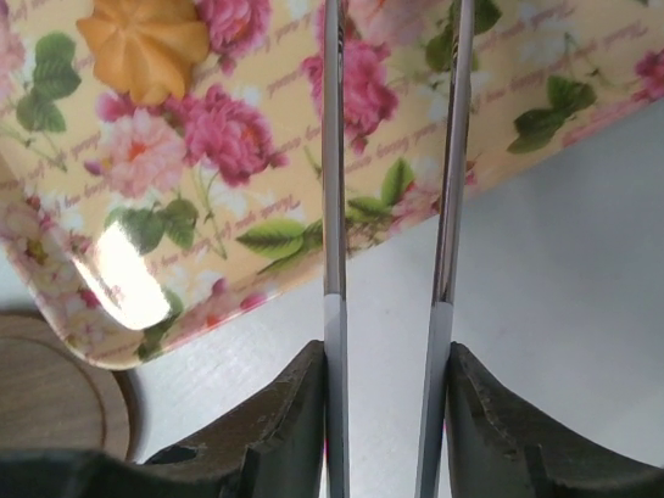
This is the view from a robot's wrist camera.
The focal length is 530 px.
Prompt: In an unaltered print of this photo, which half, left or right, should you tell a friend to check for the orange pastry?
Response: Left

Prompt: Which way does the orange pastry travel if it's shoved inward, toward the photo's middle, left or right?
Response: Right

